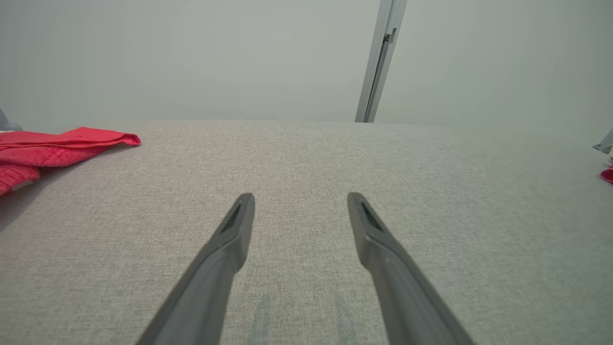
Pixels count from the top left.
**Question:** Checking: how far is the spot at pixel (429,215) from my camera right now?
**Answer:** The spot at pixel (429,215) sits about 21.8 cm away.

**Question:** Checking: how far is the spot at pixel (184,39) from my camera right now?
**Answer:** The spot at pixel (184,39) sits about 55.1 cm away.

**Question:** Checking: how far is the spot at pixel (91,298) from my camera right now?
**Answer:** The spot at pixel (91,298) sits about 13.9 cm away.

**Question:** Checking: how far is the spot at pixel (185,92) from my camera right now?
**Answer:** The spot at pixel (185,92) sits about 62.1 cm away.

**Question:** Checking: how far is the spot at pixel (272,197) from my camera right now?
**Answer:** The spot at pixel (272,197) sits about 22.1 cm away.

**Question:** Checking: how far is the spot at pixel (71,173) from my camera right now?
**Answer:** The spot at pixel (71,173) sits about 23.8 cm away.

